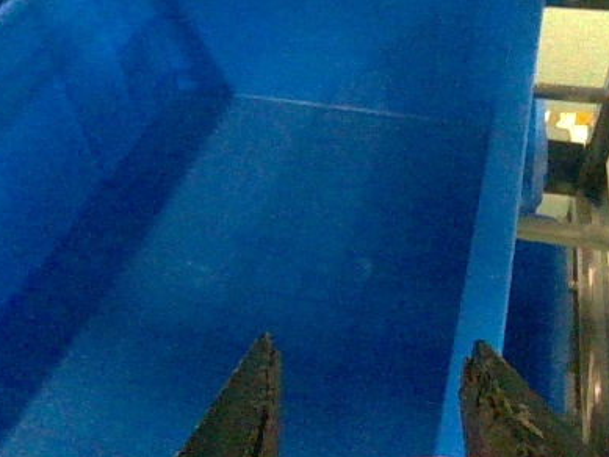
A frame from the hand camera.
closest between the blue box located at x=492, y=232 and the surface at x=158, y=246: The blue box located at x=492, y=232.
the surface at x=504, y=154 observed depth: 10.8 inches.
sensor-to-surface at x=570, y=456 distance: 2.8 inches.
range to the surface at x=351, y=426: 14.2 inches.
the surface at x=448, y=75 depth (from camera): 19.8 inches.
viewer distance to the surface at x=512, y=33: 13.7 inches.
